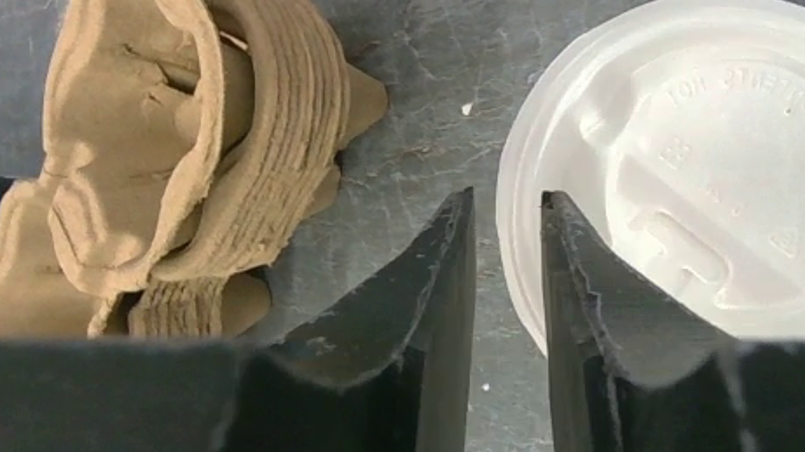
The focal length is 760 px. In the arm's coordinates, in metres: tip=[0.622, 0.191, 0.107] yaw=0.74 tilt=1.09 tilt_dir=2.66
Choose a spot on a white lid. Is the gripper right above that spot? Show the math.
White lid: at (727, 126)
Spot straight below the gripper: (675, 201)
Gap right in the picture: about 0.038 m
Gap up in the picture: about 0.016 m
Picture right, in the arm's axes = (cos(yaw), sin(yaw)) = (cos(0.74), sin(0.74)) = (0.738, 0.674)
Picture up, in the arm's axes = (-sin(yaw), cos(yaw)) = (-0.674, 0.738)
Move = gap right * picture right + gap up * picture up = 0.038 * (0.738, 0.674) + 0.016 * (-0.674, 0.738) = (0.017, 0.037) m
Goal = tip + move = (0.622, 0.191) + (0.017, 0.037) = (0.639, 0.228) m
Distance to move = sqrt(0.017^2 + 0.037^2) = 0.041 m
Lined up (within 0.02 m)? 0.041 >= 0.02, so no
